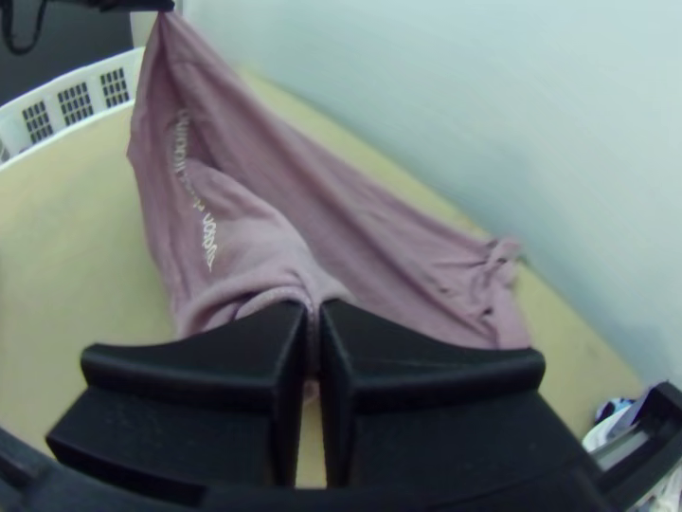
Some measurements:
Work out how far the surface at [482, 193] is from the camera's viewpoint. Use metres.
0.481 m
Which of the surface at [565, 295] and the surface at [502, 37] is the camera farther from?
The surface at [565, 295]
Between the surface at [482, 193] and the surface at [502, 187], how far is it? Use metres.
0.037 m
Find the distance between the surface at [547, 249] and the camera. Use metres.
0.450 m
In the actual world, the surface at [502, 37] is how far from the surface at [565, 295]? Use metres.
0.418 m
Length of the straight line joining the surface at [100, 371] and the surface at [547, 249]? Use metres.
0.554 m
